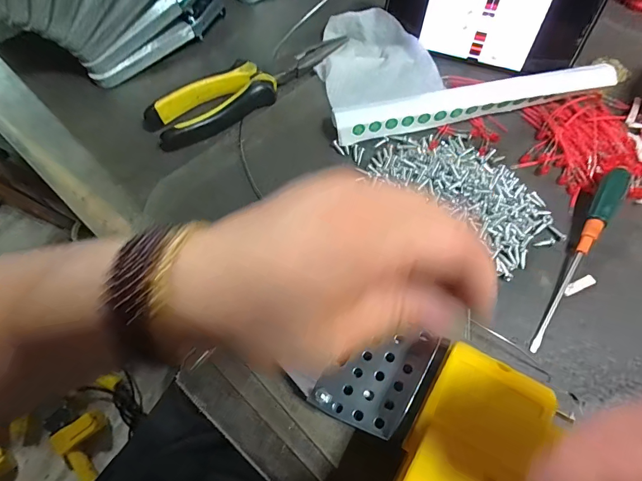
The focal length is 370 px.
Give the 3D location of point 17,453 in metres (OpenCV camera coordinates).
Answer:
(-0.687, 0.485, 0.850)

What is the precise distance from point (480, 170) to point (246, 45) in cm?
25.8

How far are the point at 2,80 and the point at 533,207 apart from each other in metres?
0.462

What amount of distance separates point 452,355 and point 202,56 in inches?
13.20

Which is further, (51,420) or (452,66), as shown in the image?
(51,420)

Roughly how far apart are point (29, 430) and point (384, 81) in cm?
105.2

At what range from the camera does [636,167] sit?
272mm

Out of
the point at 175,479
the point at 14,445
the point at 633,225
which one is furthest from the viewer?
the point at 14,445

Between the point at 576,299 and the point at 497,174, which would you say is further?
the point at 497,174

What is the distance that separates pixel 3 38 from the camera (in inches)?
14.71

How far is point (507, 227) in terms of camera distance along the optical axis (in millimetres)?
253

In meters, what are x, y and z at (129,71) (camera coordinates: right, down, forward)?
(-0.171, -0.151, 0.334)

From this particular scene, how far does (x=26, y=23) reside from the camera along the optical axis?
278 mm

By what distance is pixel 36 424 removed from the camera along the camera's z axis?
852mm

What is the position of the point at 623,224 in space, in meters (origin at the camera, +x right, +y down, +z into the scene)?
(0.217, -0.011, 0.263)

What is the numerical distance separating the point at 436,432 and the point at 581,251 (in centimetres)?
16.7

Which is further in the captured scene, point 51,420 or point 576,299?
point 51,420

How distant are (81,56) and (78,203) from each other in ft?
0.433

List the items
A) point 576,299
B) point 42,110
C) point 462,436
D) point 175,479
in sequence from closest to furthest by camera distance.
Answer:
point 462,436
point 576,299
point 175,479
point 42,110

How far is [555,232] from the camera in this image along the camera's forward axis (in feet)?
0.841

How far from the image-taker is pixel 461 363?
0.172 m

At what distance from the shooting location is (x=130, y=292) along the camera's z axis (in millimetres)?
131

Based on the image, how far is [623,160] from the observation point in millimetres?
275
